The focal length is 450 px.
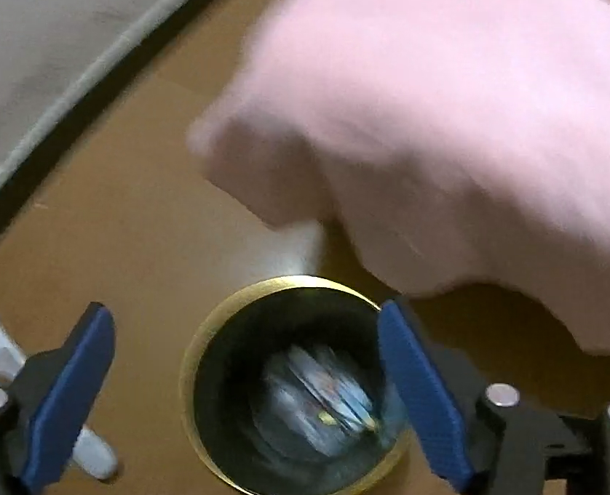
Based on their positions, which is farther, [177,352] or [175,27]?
[175,27]

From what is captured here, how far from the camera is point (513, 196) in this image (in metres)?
0.295

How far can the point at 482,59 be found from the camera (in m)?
0.335

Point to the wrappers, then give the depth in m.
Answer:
(319,404), 0.600 m

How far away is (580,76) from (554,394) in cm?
48.9

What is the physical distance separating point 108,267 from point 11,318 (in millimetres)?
239

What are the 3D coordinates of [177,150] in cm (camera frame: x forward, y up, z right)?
(84.8, 19.2, -25.2)

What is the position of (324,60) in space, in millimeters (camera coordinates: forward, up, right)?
(336, 148, 18)

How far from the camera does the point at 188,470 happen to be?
0.614 metres

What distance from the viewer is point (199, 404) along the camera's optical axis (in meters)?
0.444

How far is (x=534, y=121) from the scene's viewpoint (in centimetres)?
29.8

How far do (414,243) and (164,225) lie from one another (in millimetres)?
531

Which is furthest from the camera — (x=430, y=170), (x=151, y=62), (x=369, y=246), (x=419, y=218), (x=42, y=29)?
(x=151, y=62)

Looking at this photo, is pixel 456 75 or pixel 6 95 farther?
pixel 6 95

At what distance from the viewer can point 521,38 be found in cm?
35.5

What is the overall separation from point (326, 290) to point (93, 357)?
15.39 inches

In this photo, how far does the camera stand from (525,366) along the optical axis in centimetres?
62.5

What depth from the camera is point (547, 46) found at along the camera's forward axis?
0.352 metres
